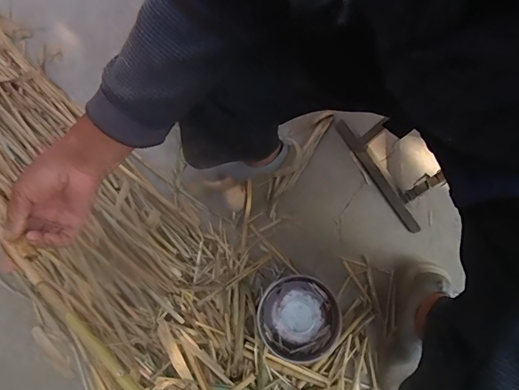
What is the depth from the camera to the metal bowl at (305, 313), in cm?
77.7
